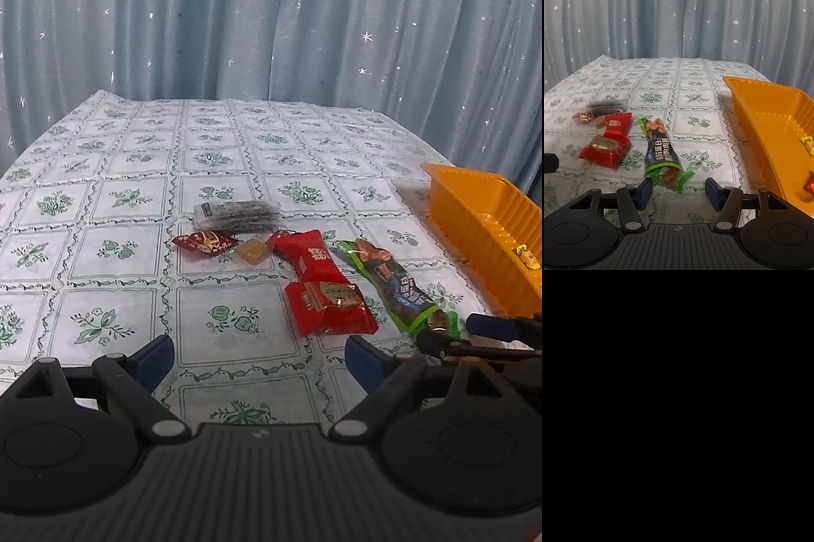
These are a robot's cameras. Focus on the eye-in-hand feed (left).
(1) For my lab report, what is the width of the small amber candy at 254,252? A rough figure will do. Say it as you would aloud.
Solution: three centimetres
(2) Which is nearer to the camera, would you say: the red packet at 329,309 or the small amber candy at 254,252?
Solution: the red packet
